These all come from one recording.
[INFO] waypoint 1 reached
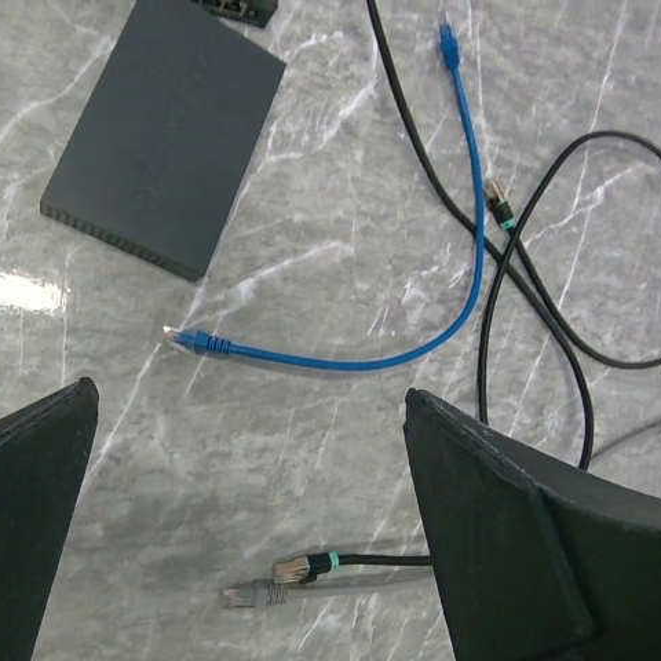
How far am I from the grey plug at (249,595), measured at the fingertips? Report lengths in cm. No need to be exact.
24 centimetres
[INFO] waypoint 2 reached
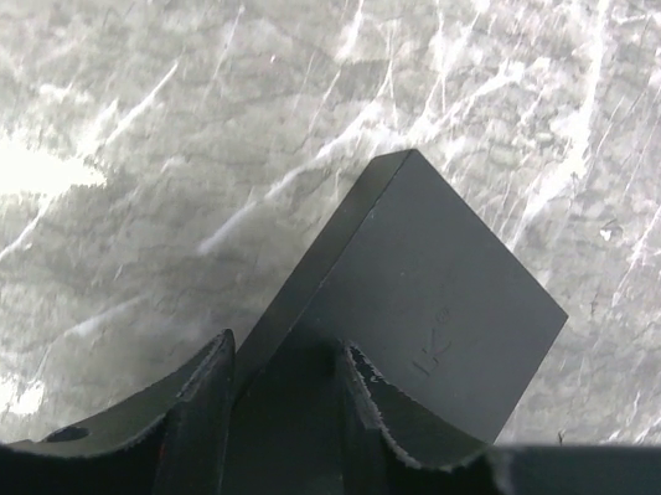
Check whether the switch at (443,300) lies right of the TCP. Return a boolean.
true
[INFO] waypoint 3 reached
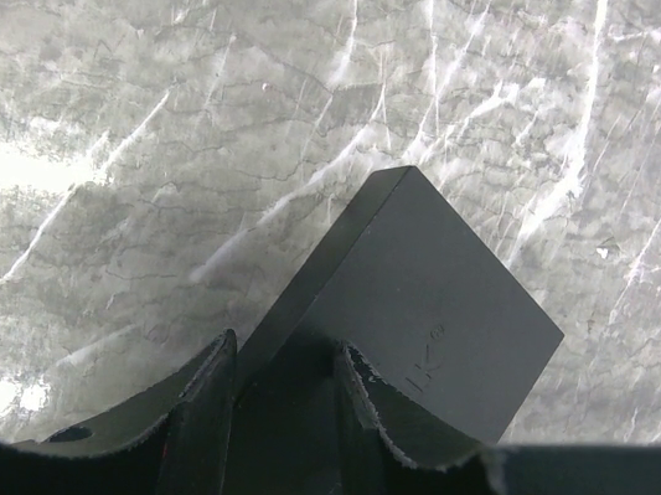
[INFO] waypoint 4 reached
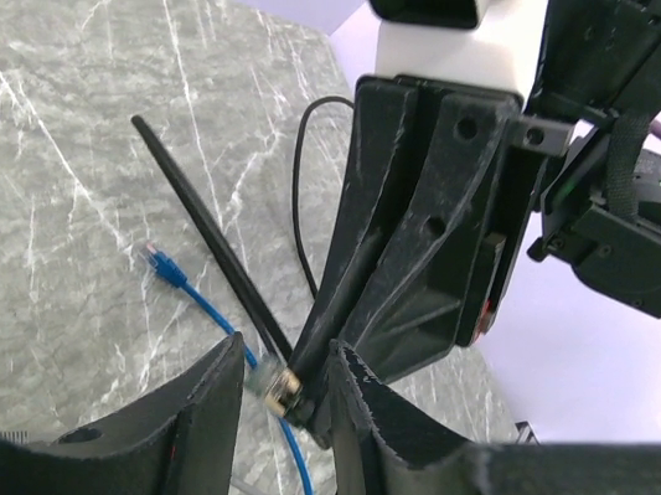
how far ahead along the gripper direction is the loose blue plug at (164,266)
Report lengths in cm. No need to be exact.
16 centimetres
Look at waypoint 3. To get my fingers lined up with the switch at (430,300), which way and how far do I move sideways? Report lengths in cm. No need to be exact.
right 5 centimetres
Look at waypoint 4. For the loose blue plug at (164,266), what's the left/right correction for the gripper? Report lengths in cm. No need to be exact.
left 10 centimetres
